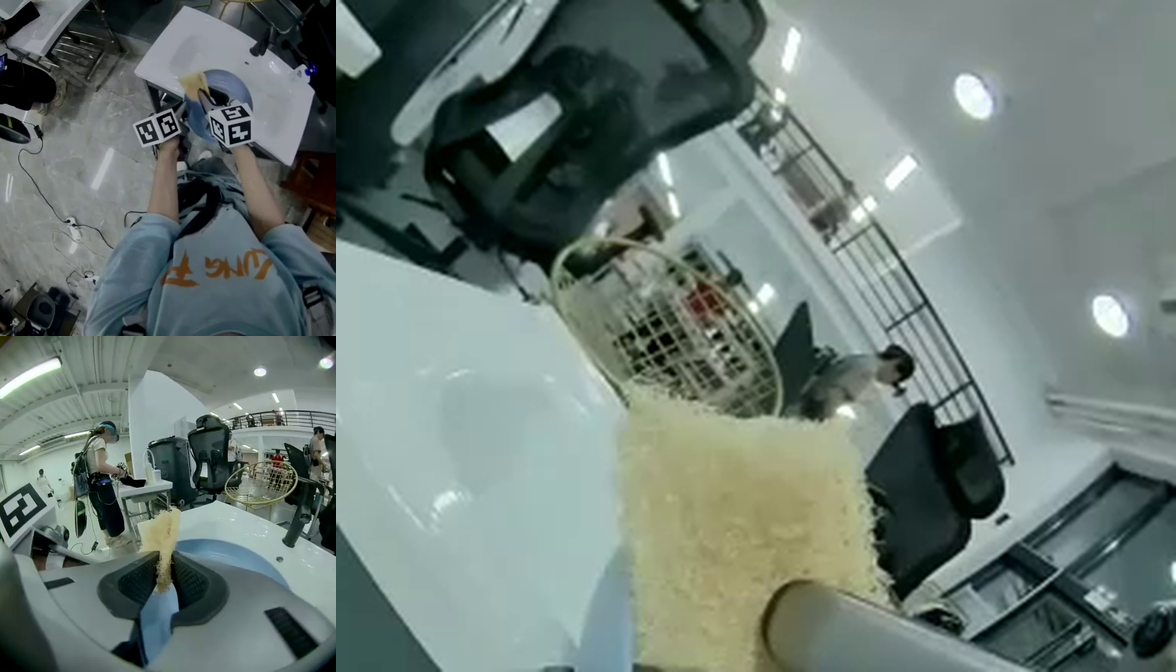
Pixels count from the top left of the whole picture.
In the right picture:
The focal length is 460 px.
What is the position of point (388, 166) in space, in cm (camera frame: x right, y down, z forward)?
(-111.2, -62.0, 118.1)

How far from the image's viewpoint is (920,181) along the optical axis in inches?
259.20

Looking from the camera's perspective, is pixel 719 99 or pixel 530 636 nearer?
pixel 530 636

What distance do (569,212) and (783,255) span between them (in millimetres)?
5381

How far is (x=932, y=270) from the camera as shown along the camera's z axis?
656.6 centimetres

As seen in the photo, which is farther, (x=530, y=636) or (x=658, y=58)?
(x=658, y=58)

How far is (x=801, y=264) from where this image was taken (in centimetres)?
630.0

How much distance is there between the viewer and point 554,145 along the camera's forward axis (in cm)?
95.9

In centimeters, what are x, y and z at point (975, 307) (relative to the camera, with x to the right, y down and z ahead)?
(300.3, -45.5, 656.0)

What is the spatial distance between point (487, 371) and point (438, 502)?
144 mm

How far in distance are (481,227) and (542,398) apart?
2.644 ft

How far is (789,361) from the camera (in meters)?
1.616

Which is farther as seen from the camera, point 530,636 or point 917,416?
point 917,416

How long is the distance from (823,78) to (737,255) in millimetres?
2733

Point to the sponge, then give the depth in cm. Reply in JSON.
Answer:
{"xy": [737, 532], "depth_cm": 12.3}

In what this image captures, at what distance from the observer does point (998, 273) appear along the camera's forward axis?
21.482 feet

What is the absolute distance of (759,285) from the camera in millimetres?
6300

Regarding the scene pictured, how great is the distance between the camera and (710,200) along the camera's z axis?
6.210 m
